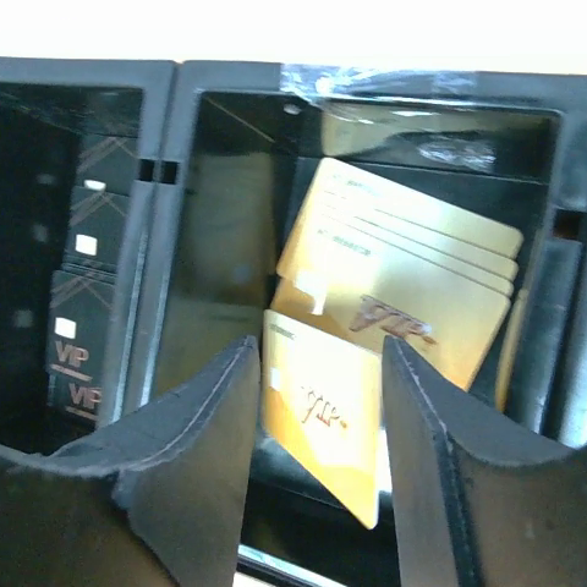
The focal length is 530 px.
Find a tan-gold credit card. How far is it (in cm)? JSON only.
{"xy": [368, 290], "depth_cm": 21.2}
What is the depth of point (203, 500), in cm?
9.1
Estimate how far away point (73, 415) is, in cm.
26.5
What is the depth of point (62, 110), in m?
0.216
